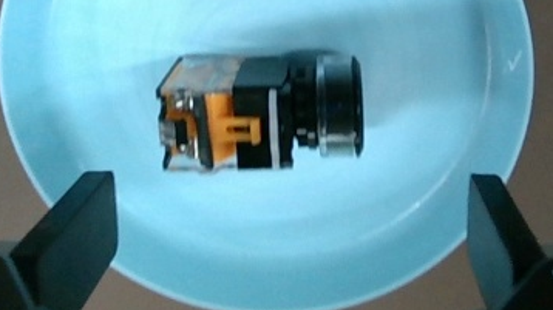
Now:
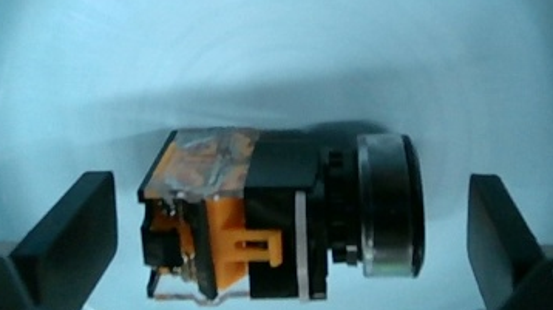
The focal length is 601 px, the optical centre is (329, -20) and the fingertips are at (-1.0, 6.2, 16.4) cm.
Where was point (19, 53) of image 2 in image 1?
out of view
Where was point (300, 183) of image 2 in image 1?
[273, 83]
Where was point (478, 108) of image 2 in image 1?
[409, 37]
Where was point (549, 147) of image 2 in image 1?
[463, 66]
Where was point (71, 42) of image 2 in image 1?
out of view
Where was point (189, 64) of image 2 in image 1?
[192, 4]
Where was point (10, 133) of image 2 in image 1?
[57, 61]
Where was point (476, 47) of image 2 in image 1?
out of view
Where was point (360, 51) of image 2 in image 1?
out of view
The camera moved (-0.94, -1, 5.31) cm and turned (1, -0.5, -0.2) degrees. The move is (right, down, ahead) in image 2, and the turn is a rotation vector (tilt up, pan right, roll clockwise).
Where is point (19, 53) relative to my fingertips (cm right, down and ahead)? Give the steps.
In image 1: out of view, so can't triangulate
Depth ≈ 15.6 cm
Right of the camera = (x − centre x) × depth ÷ focal length = (19 − 329) × 15.6 ÷ 601 = -8.0 cm
Down from the camera = (y − centre y) × depth ÷ focal length = (53 − (-20)) × 15.6 ÷ 601 = 1.9 cm
Offset = (right, down, depth) − fingertips = (-8.0, 1.9, 15.6) − (-1.0, 6.2, 16.4) = (-7.0, -4.3, -0.8) cm
Between the fingers? no
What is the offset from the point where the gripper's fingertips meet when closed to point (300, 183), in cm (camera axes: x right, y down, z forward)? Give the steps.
In image 1: (273, 83)
Lens distortion: small
Without the rotation = (273, 83) rotated by (-1, 0.5, 0.2) degrees = (278, 94)
Parallax in y = 94 − 183 = -89 px
Pixels from centre = 94 − (-20) = 114 px
Depth = (focal length × move down − pixels from centre × move ahead) ÷ parallax = (601 × (-1) − 114 × 5.31) ÷ (-89) = (-601 − 605.34) ÷ (-89) = -1206.34 ÷ (-89) = 13.6 cm
Right of the camera = (x − centre x) × depth ÷ focal length = (300 − 329) × 13.6 ÷ 601 = -0.7 cm
Down from the camera = (y − centre y) × depth ÷ focal length = (183 − (-20)) × 13.6 ÷ 601 = 4.6 cm
Offset = (right, down, depth) − fingertips = (-0.7, 4.6, 13.6) − (-1.0, 6.2, 16.4) = (0.3, -1.6, -2.8) cm
Between the fingers? no
